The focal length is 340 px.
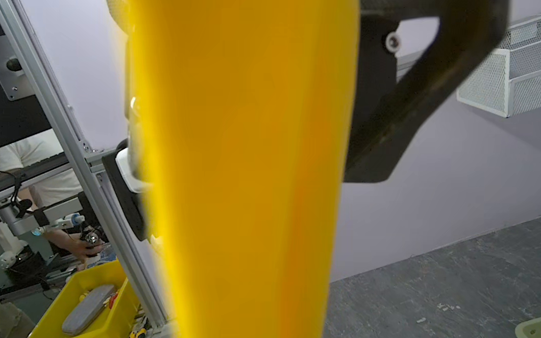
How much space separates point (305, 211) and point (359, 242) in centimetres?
73.3

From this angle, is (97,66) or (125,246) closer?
(97,66)

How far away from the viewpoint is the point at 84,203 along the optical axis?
786mm

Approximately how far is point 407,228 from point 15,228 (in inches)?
33.41

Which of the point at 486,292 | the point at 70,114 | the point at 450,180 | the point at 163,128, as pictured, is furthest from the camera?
the point at 450,180

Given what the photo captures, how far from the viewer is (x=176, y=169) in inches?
2.17

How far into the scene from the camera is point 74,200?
782 mm

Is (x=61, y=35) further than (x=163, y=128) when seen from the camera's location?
Yes

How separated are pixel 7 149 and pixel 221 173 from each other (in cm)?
88.3

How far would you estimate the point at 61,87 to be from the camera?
0.652 meters

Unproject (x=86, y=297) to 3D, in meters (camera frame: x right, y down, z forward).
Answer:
(-0.490, 0.324, 0.909)

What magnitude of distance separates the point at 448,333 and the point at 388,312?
0.107m

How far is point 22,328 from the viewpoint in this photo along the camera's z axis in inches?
59.64

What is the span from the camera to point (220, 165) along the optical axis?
5.6 centimetres

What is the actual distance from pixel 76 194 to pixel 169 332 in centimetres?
35.8

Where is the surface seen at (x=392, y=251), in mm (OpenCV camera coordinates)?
(275, 176, 764)

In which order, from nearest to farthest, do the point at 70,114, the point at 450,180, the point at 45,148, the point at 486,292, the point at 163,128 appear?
the point at 163,128 < the point at 486,292 < the point at 70,114 < the point at 450,180 < the point at 45,148

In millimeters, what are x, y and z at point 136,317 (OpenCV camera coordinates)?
(-321, 336, 811)

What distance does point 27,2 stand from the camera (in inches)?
24.01

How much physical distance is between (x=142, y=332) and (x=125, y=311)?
0.061 m

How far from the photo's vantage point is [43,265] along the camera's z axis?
1.172 metres

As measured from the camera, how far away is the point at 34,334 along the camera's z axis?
0.756 meters
